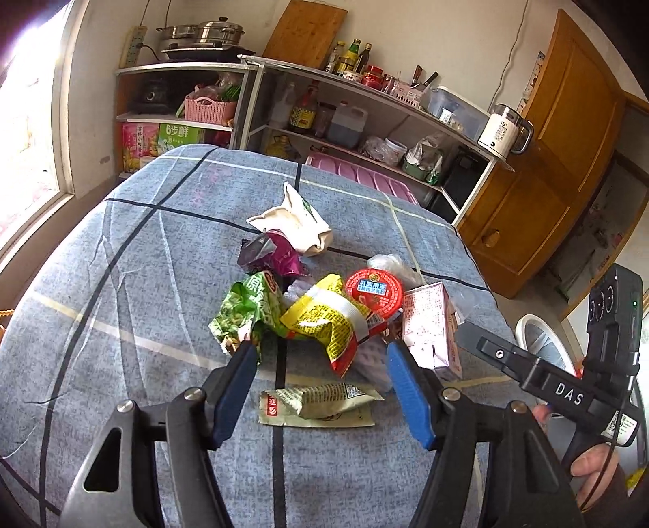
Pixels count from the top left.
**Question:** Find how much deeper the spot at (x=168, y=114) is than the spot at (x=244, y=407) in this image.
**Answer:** about 640 mm

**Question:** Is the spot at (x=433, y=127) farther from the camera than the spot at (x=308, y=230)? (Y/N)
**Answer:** Y

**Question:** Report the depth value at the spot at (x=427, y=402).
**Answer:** about 69 mm

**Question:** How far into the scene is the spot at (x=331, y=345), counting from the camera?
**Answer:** about 149 mm

